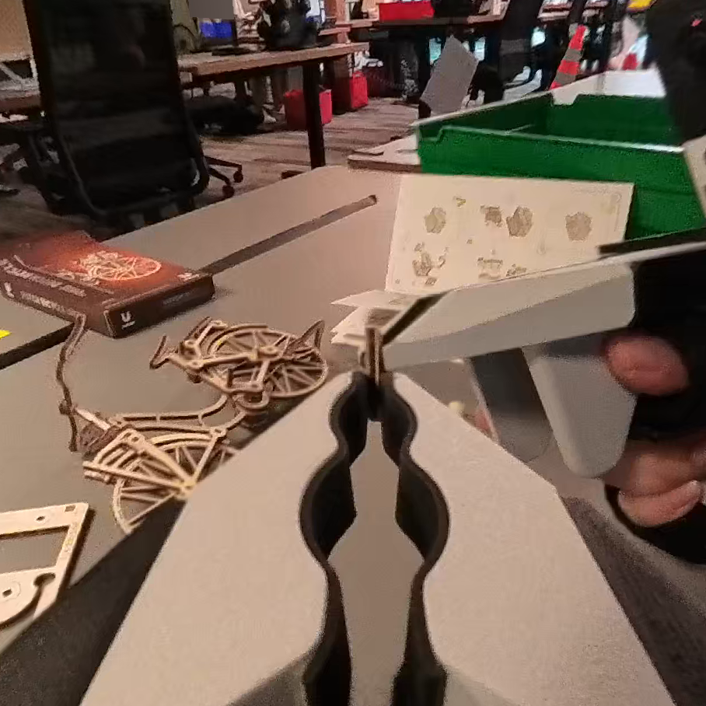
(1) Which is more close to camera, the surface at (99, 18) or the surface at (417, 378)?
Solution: the surface at (417, 378)
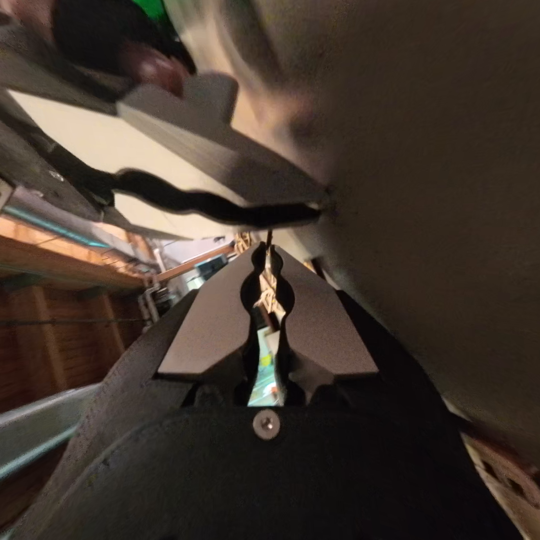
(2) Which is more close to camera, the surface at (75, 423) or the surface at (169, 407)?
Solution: the surface at (169, 407)
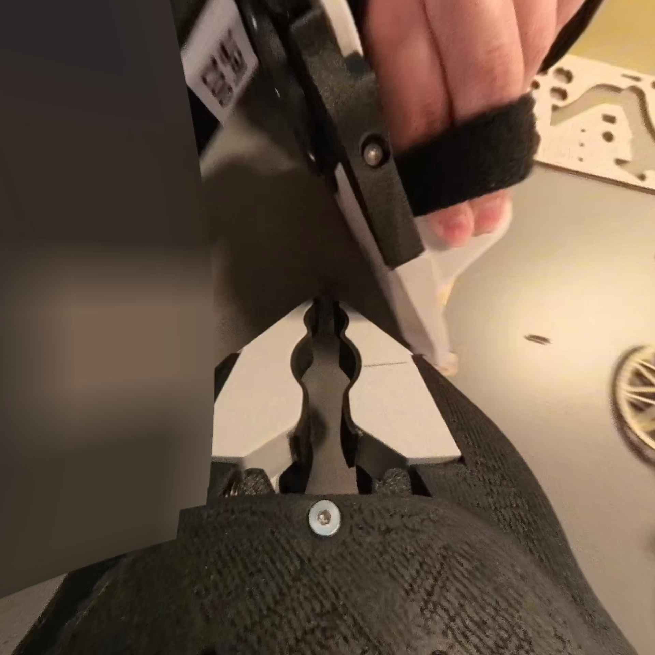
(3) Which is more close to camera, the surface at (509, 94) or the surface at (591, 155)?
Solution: the surface at (509, 94)
